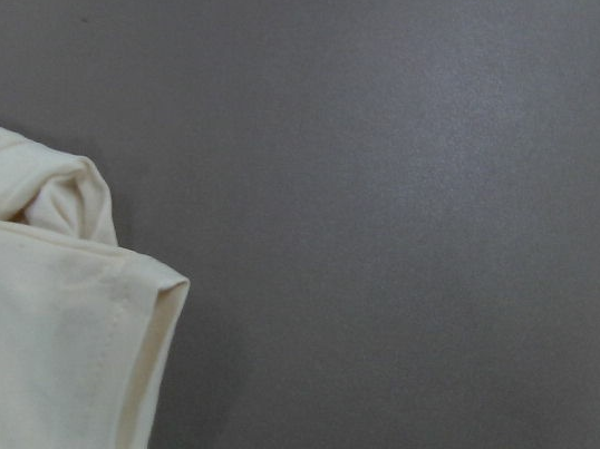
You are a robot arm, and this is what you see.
- closer: the spot at pixel (572, 42) or the spot at pixel (252, 350): spot at pixel (252, 350)
- the spot at pixel (350, 321) camera depth (metres): 0.194
- depth at the spot at pixel (383, 166) (metres): 0.206
- Euclidean distance the spot at pixel (572, 42) to the spot at pixel (252, 350) (metres): 0.186
- the spot at pixel (545, 292) camera range (metres): 0.202
- camera-to-spot at pixel (146, 156) distance (metres): 0.200
- distance camera to the spot at pixel (247, 162) (metres): 0.202
